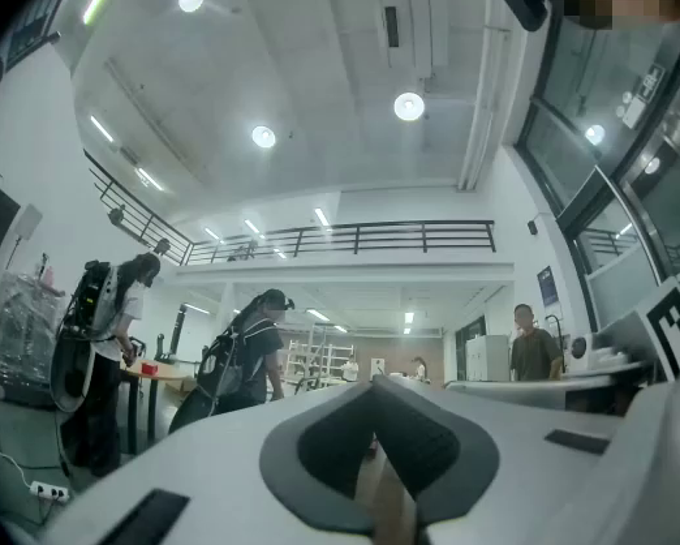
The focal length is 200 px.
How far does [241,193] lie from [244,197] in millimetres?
262

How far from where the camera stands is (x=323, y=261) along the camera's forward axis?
341.2cm

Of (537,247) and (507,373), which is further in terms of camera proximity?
(507,373)

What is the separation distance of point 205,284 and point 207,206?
10.012ft

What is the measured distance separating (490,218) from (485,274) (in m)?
1.421

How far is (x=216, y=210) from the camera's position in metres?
5.572

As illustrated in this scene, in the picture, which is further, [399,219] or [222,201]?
[222,201]

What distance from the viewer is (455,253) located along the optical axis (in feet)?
9.284

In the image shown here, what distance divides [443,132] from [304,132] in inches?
121.64

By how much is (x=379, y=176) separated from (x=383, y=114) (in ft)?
4.487

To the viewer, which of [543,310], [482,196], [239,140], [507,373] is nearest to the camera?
[543,310]

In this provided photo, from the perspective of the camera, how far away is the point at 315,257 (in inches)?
137.93

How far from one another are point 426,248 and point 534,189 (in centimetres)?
197.4

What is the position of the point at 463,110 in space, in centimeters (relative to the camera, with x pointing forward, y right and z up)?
(274.3, 224.8, 322.8)

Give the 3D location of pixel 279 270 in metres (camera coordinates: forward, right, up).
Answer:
(3.671, -1.139, 0.041)

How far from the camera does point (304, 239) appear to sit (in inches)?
162.26

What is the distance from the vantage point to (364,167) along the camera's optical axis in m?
4.423

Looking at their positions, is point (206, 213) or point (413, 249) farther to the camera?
point (206, 213)

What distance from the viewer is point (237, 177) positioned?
17.853 ft

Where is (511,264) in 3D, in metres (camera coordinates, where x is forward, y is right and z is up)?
(2.454, 2.734, 0.173)

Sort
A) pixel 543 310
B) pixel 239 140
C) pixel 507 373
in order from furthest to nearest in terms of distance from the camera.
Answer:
pixel 239 140 > pixel 507 373 > pixel 543 310

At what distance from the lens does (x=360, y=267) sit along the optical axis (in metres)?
3.249

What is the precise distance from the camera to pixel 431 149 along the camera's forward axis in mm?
3687
